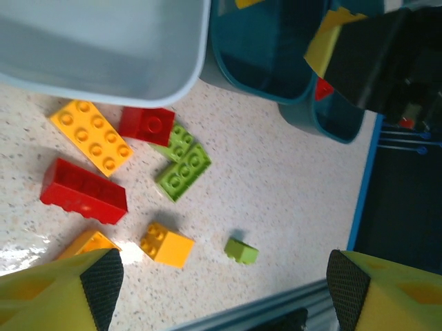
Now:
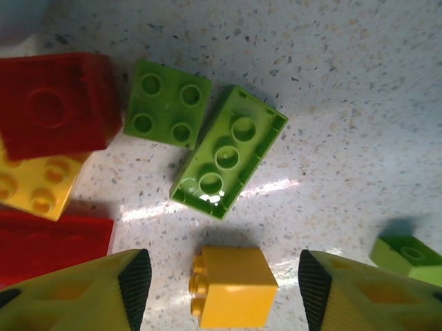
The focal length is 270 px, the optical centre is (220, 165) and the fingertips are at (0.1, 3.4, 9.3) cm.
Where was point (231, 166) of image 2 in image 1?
[185, 177]
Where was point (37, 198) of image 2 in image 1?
[109, 161]
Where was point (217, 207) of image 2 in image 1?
[174, 196]
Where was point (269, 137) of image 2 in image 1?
[203, 168]
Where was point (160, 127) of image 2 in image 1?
[171, 148]
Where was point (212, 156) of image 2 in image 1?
[178, 170]
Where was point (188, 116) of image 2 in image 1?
[183, 147]
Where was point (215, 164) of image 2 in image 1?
[179, 174]
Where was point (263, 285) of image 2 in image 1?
[188, 239]
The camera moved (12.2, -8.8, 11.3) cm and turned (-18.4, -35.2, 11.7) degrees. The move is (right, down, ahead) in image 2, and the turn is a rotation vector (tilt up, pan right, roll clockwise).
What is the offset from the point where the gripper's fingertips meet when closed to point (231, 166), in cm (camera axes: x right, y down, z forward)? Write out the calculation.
In image 1: (185, 177)
Lens distortion: small
Corrected for the turn = (185, 177) rotated by (18.4, 35.2, -11.7) degrees = (358, 70)
Disparity in x = 358 - 231 = 127 px
Pixels from centre = 358 - 220 = 138 px
Depth = (focal length * move right - pixels from centre * move ahead) / disparity = (270 * 12.2 - 138 * 11.3) / 127 = (3294 - 1559.4) / 127 = 1734.6 / 127 = 13.7 cm
Right of the camera = (x - centre x) * depth / focal length = (231 - 220) * 13.7 / 270 = 0.6 cm
Down from the camera = (y - centre y) * depth / focal length = (166 - 165) * 13.7 / 270 = 0.1 cm
From the fingertips = (right, down, depth) - fingertips = (0.6, 0.1, 13.7) - (0.1, 3.4, 9.3) = (0.5, -3.3, 4.4) cm
If I closed now, would that point be between the fingertips? no
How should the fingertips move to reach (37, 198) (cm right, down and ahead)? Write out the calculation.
In image 1: (109, 161)
Lens distortion: small
Corrected for the turn = (109, 161) rotated by (18.4, 35.2, -11.7) degrees = (273, 77)
Disparity in x = 273 - 37 = 236 px
Pixels from centre = 273 - 220 = 53 px
Depth = (focal length * move right - pixels from centre * move ahead) / disparity = (270 * 12.2 - 53 * 11.3) / 236 = (3294 - 598.9) / 236 = 2695.1 / 236 = 11.4 cm
Right of the camera: about -7.9 cm
Down from the camera: about 1.4 cm
From the fingertips = (right, down, depth) - fingertips = (-7.9, 1.4, 11.4) - (0.1, 3.4, 9.3) = (-8.0, -2.0, 2.1) cm
If I closed now, would that point be between the fingertips? no
